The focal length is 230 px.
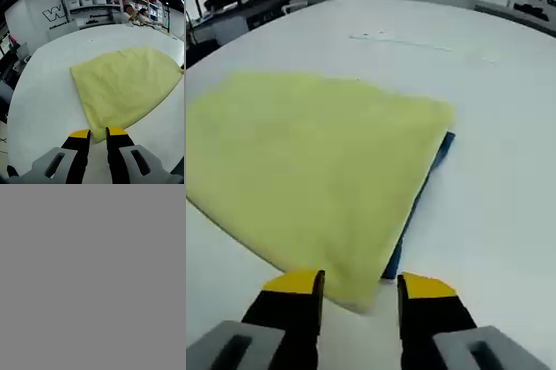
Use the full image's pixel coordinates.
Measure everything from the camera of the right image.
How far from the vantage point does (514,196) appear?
0.163 meters

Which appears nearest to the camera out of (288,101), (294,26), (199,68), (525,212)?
(525,212)

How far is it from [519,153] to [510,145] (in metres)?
0.013

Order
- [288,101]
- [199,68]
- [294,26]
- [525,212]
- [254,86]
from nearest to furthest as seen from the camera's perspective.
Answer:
[525,212] < [288,101] < [254,86] < [199,68] < [294,26]

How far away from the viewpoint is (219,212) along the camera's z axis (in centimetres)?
16.2

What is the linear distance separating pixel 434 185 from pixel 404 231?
46 millimetres

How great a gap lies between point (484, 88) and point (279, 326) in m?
0.324

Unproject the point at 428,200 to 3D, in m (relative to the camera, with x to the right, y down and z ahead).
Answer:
(0.042, 0.012, 0.166)

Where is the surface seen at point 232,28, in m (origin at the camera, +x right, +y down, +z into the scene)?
(-1.285, -1.447, 1.494)

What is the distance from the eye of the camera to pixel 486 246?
5.56 inches

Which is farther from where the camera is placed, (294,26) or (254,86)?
(294,26)

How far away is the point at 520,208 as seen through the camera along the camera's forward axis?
156mm

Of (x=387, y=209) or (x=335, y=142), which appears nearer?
(x=387, y=209)

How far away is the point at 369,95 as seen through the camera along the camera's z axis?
0.810ft

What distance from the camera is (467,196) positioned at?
0.167 meters

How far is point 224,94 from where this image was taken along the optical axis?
288mm

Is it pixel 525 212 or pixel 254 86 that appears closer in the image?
pixel 525 212

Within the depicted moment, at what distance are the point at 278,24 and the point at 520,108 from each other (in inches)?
29.08

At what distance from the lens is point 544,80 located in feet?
0.964

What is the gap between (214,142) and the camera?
0.713ft

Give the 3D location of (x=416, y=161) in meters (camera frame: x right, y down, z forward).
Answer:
(0.037, -0.019, 0.186)

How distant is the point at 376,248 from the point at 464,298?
0.216 feet

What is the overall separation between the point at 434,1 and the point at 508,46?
0.674 meters
